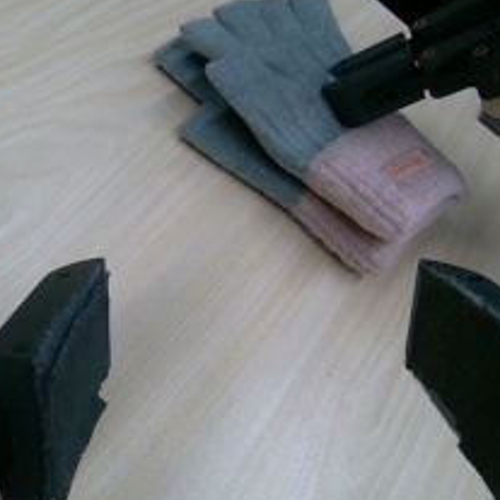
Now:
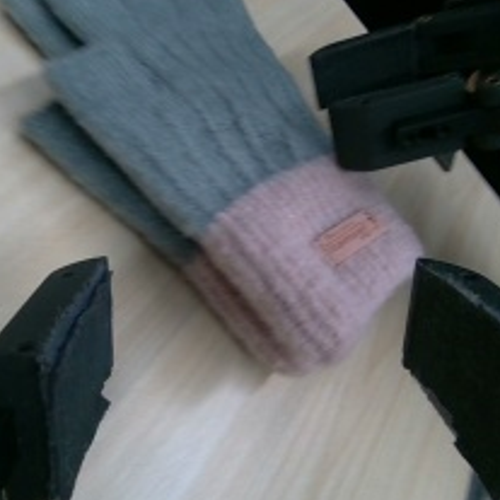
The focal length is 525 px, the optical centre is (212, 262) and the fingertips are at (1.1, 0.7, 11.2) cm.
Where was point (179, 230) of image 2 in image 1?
[291, 173]
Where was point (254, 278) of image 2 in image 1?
[343, 186]
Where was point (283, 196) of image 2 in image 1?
[358, 142]
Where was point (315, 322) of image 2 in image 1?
[387, 210]
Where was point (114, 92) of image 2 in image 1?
[250, 80]
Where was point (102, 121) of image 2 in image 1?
[244, 101]
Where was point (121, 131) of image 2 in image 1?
[255, 107]
